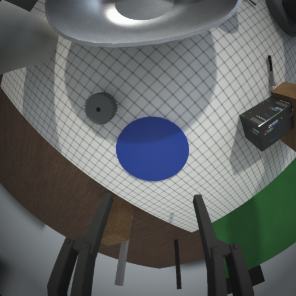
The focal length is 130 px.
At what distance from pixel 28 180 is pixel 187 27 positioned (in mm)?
2817

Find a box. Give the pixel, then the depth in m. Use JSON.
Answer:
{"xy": [267, 122], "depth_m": 0.103}

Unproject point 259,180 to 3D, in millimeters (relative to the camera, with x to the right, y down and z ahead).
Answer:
(226, 66, 199)

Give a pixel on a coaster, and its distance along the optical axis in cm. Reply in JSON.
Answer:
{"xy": [152, 149], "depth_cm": 17.5}

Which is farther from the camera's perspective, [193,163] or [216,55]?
[193,163]

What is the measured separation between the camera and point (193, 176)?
19.9cm

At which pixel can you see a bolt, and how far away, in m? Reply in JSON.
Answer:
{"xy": [271, 72], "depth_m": 0.103}

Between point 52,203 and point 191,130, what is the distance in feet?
8.920

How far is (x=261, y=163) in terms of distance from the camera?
7.06 inches

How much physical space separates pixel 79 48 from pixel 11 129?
86.94 inches

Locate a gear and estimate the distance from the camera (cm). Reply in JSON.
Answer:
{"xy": [104, 107], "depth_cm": 13.9}

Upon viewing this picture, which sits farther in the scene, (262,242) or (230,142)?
(262,242)

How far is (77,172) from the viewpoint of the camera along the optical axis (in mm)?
1416

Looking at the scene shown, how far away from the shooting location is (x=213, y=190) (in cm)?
21.4

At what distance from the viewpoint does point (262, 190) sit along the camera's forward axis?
11.26 inches

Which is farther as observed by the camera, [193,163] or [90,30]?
[193,163]

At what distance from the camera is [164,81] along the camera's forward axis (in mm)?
137

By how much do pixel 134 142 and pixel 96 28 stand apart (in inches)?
5.74

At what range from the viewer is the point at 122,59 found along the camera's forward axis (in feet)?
0.416

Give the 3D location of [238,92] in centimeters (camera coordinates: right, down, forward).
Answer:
(11.4, -7.1, 13.2)

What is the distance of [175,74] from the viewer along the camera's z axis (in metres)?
0.132
